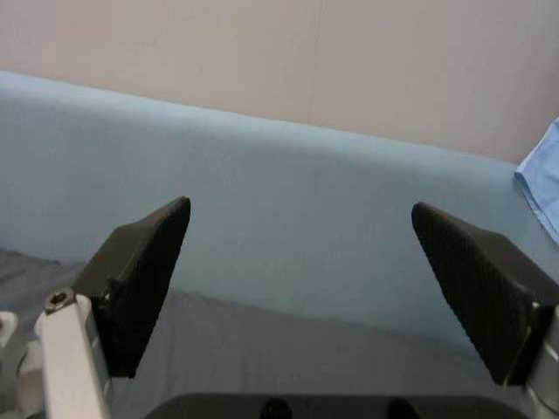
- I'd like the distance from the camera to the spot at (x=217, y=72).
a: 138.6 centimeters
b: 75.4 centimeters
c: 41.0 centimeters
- b
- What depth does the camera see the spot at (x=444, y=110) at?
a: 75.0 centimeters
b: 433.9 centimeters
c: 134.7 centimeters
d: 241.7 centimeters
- a
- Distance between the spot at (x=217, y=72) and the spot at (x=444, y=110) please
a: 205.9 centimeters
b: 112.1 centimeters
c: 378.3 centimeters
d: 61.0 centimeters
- d
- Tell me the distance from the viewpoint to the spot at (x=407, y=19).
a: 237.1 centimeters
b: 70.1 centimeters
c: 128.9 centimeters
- b
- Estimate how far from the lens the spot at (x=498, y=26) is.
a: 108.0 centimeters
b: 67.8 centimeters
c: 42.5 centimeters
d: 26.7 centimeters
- b
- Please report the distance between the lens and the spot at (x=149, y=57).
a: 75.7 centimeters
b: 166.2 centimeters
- a
